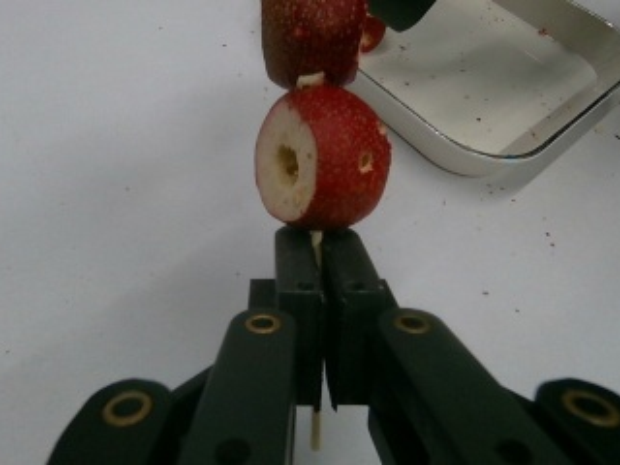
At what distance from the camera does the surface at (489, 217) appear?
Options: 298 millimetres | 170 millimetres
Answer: 170 millimetres
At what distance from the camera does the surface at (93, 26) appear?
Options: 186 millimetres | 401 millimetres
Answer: 186 millimetres
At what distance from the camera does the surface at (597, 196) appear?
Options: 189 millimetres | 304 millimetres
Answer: 189 millimetres
